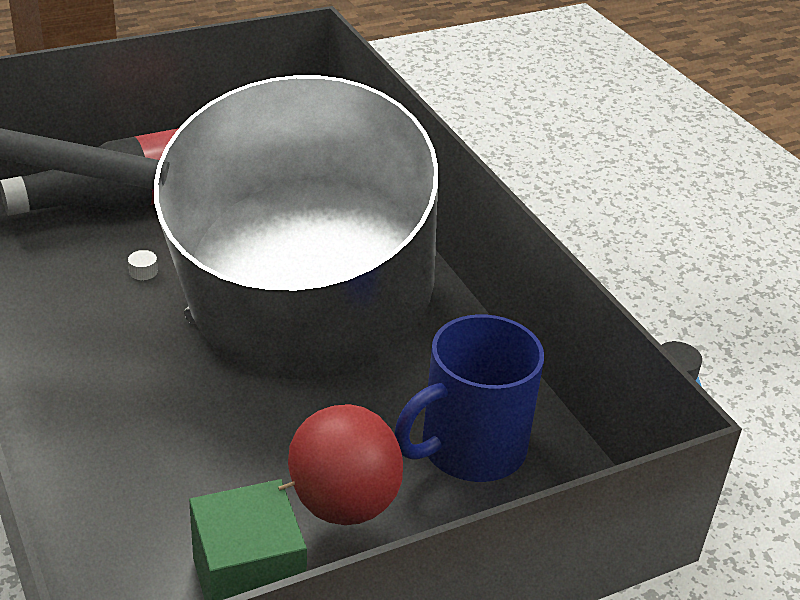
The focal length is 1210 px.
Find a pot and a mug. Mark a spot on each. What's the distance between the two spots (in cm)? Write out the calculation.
Pot: at (287, 219), depth ≈ 97.2 cm
Mug: at (472, 412), depth ≈ 78.6 cm
Gap across the image ≈ 19.4 cm
Depth gap = 97.2 - 78.6 = 18.6 cm
Distance = √(gap across the image² + depth gap²) = √(19.4² + 18.6²) = 26.9 cm
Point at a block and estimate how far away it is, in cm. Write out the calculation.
Location: (245, 539)
Edge pixels: (193, 552), (297, 523)
Size in pixels = √((297 - 193)² + (552 - 523)²) = 108 px
Real size ≈ 6.7 cm
Depth = focal length · real size / size in pixels = 1210 · 6.7 / 108 = 75.1 cm
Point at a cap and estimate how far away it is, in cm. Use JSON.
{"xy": [142, 265], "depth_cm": 96.8}
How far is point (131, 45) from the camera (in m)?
1.051
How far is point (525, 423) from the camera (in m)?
0.809
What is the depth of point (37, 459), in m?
0.816
